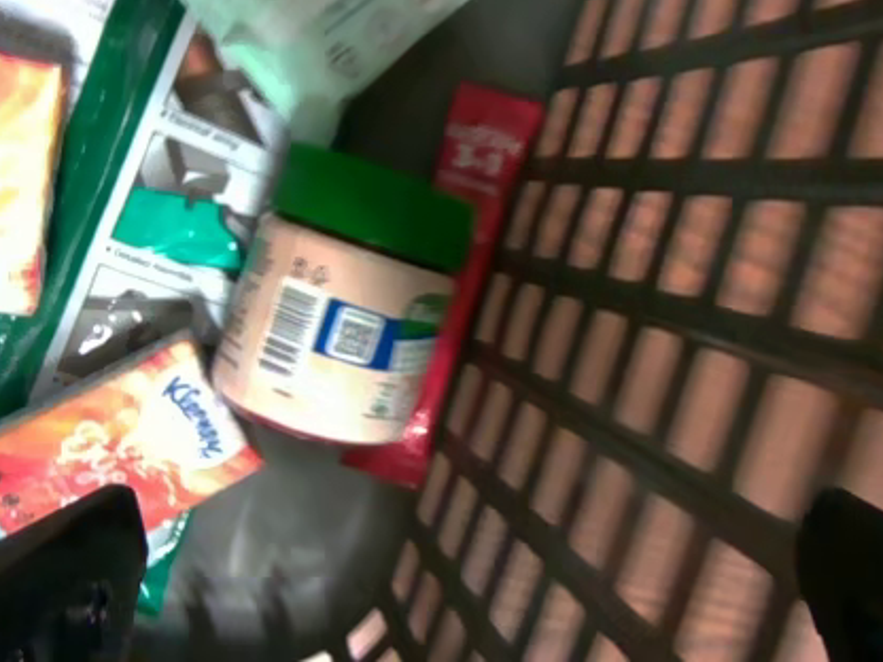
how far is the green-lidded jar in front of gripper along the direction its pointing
11 cm
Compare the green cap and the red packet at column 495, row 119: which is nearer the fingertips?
the green cap
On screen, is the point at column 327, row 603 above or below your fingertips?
below
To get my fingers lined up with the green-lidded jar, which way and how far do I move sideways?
3 cm left
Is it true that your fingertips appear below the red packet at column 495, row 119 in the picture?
yes
